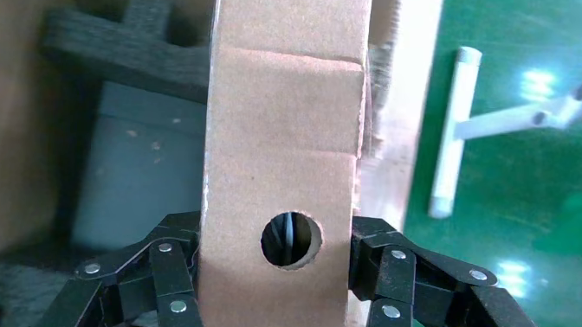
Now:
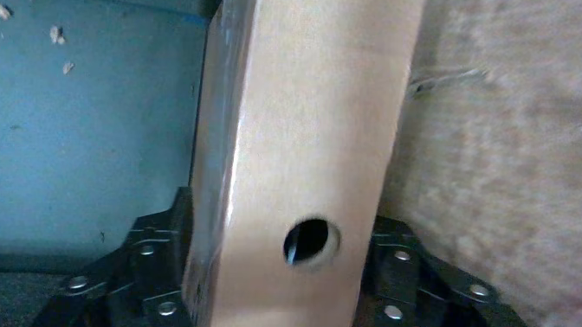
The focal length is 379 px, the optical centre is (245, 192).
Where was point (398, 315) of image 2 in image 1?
on the gripper
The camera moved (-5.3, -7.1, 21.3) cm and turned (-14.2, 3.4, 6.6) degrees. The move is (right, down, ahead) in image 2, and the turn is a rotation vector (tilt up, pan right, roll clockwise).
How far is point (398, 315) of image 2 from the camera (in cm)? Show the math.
Match in image 1: it moves with the camera, so can't triangulate
Depth by eye ≈ 8.9 cm
